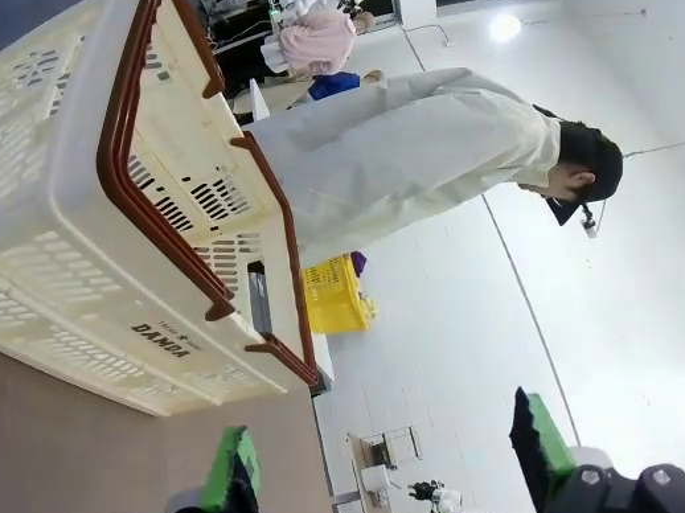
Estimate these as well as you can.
1. what is distance of the surface at <603, 213> to the camera
Use feet. Round it.
16 ft
2. hey which is further back, the surface at <430, 365> or the surface at <148, 466>
the surface at <430, 365>
3. Give me the range from the camera to the surface at <651, 177>. Use feet. Round it.
16 ft
4. please estimate depth for the surface at <578, 385>
Use feet. Round it.
14 ft
5. How far apart, point to point, are the surface at <578, 385> and the surface at <651, 177> in feet? Round it.
9 ft
6. How much distance separates the camera from the surface at <565, 95> in feet? Round it.
17 ft
7. Checking: how far is the surface at <679, 40> from my camera right now in feet? Round it.
13 ft
8. In the actual world, the surface at <603, 213> is how far from the surface at <430, 365> in feet? Round it.
8 ft
